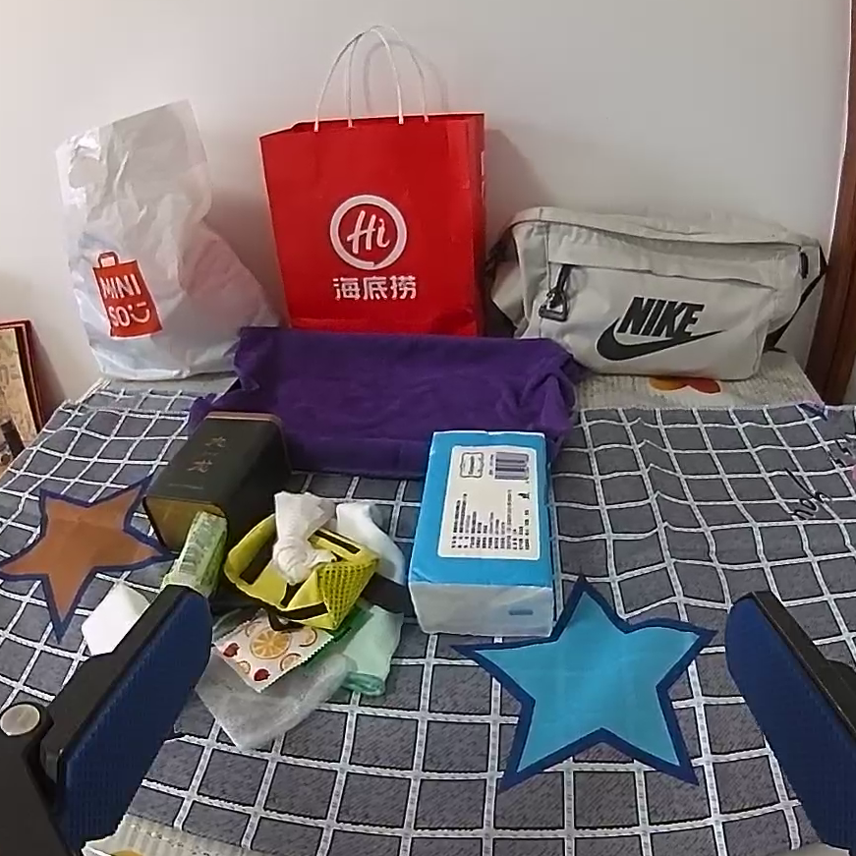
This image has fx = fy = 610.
(1) A hand reaching in from which edge of the photo is more likely to knock the blue paper star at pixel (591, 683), right or left?
Solution: right
(2) With 12 o'clock as straight ahead, which is closer to the direction of the blue paper star for a viewer in front of the camera looking back at it: 9 o'clock or 3 o'clock?
Solution: 9 o'clock
